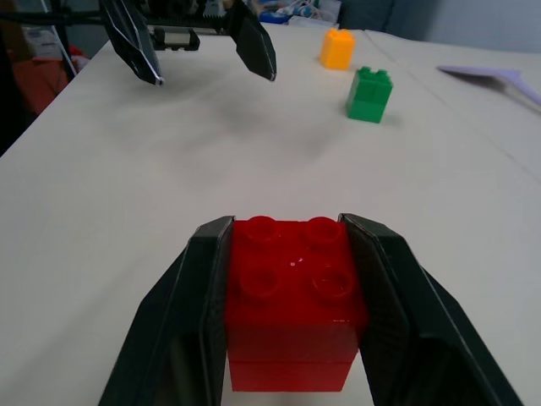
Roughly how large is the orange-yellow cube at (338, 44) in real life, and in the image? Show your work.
True span ≈ 4.9 cm
Edge pixels: (332, 68), (342, 29)
Span in the image = √((342 − 332)² + (68 − 29)²) = 40 px
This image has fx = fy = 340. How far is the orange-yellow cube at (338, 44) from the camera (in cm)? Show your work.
Distance from the camera = focal length × true span / span in the image = 340 × 4.9 / 40 = 41.7 cm
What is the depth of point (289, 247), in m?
0.088
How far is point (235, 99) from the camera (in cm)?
31.3
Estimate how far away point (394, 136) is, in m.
0.303
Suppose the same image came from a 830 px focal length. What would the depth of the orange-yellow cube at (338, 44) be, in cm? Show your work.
Distance from the camera = focal length × true span / span in the image = 830 × 4.9 / 40 = 101.7 cm
